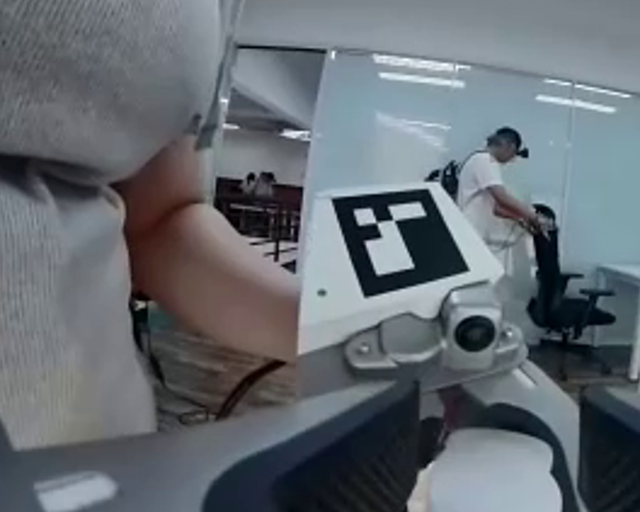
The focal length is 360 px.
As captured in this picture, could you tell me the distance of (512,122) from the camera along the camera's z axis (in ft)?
8.59

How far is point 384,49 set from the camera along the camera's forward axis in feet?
9.46

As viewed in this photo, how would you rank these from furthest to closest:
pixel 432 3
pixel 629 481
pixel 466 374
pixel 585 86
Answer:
pixel 432 3
pixel 585 86
pixel 466 374
pixel 629 481

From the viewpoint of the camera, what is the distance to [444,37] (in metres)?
2.68

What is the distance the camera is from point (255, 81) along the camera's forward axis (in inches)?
140.26

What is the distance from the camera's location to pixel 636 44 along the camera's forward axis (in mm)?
2043

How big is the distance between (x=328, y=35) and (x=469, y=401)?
3.50 metres

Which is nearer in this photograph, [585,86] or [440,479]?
[440,479]

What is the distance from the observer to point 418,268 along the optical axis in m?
0.15

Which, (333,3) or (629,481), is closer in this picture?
(629,481)

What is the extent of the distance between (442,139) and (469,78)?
589 millimetres

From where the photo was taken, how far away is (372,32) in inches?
114.01

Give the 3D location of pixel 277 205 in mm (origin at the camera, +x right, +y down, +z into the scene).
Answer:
(-411, -475, 3698)

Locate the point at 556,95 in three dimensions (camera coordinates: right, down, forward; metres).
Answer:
(1.891, -1.376, 2.444)

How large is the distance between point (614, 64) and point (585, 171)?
1057 millimetres

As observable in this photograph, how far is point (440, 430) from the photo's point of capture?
0.456ft

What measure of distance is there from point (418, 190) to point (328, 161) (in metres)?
3.13

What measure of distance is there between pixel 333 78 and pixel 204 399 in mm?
2586

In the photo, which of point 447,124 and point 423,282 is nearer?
point 423,282

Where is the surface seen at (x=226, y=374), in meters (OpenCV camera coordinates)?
(-0.614, 0.741, 2.495)

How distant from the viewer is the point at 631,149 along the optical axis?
2250mm

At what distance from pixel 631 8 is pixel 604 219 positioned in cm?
208.1

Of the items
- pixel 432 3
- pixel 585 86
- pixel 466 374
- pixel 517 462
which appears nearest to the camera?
pixel 517 462
